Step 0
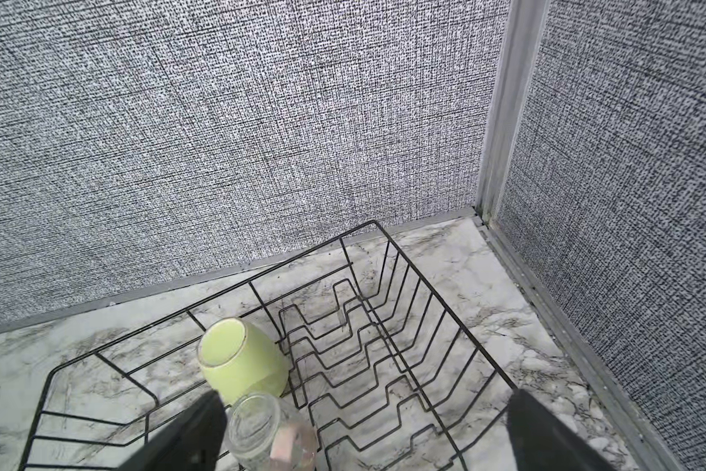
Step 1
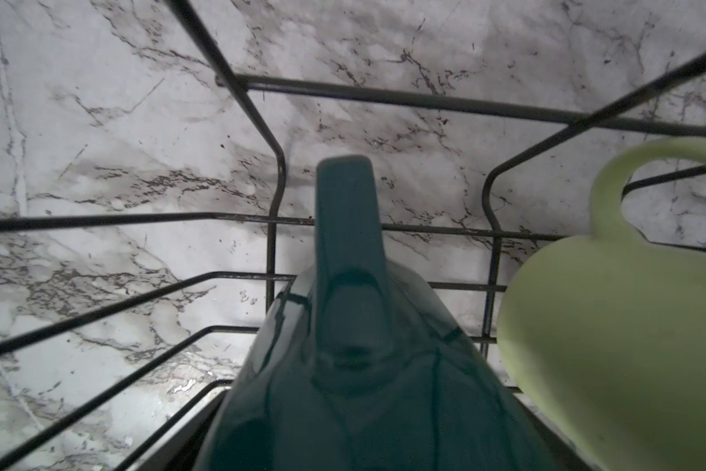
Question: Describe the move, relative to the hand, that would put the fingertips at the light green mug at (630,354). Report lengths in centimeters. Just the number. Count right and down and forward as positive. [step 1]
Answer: 7.8, -2.5, -0.3

